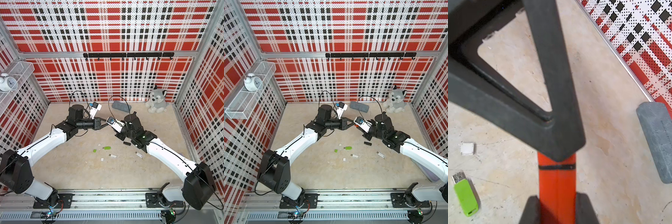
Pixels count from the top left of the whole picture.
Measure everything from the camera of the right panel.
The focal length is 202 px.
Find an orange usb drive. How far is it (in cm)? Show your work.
Location: (557, 219)
Edges: (539, 198), (575, 198)
Apparent size = 575 − 539 = 36 px
Real size ≈ 1.6 cm
Depth = focal length × real size / apparent size = 202 × 1.6 / 36 = 9.0 cm
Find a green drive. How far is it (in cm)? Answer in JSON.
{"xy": [467, 197], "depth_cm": 27.6}
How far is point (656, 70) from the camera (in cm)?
54.8
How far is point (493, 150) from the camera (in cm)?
32.6
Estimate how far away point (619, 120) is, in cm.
45.4
